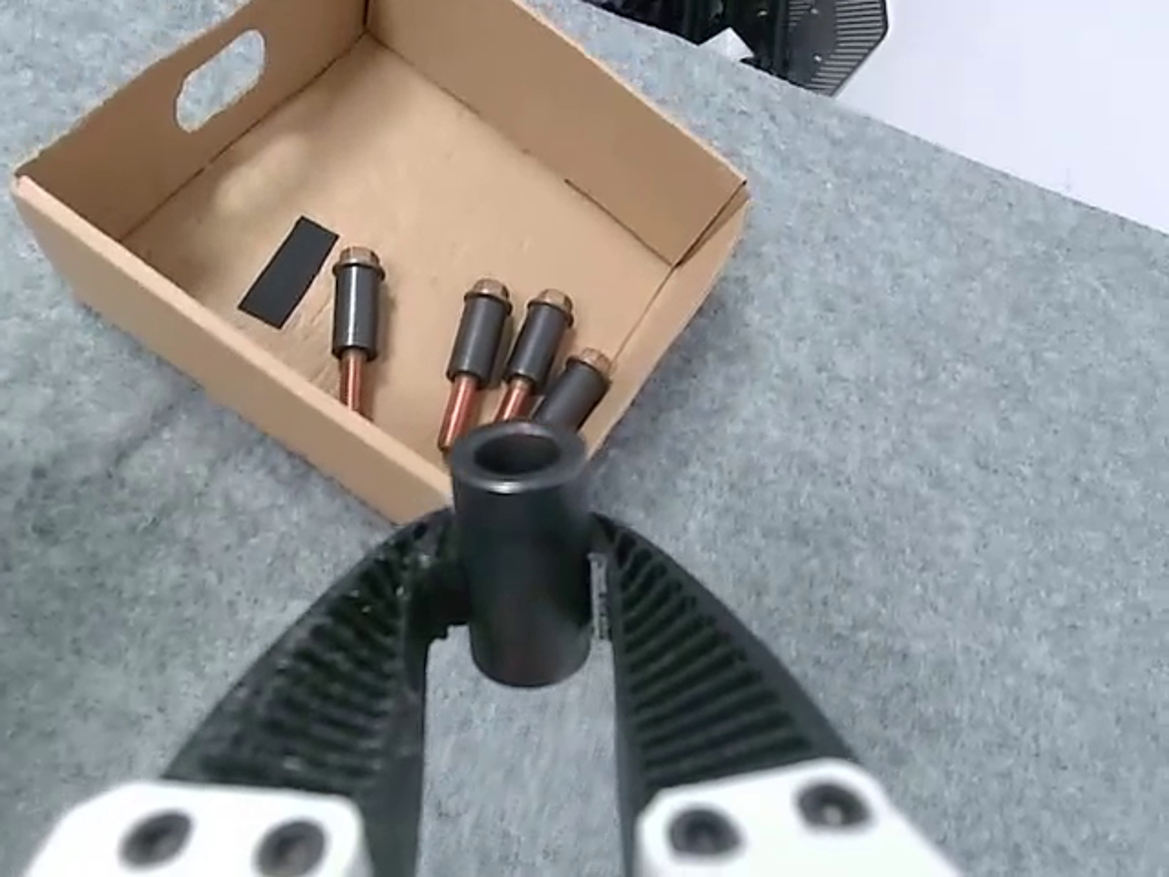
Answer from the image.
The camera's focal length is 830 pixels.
Question: How wide is the flat black rectangle at x=291, y=273 from the gripper's point of view, in meters? A rough figure will do.
Answer: Just about 0.02m.

Question: Hey, which is nearer the camera, the black cylindrical sleeve at x=526, y=565 or the flat black rectangle at x=291, y=273?
Answer: The black cylindrical sleeve is closer.

Question: I need the actual distance from the flat black rectangle at x=291, y=273 to the black cylindrical sleeve at x=526, y=565, not the on-screen one. (in meters) A rough figure will do.
Answer: Estimated: 0.25m.

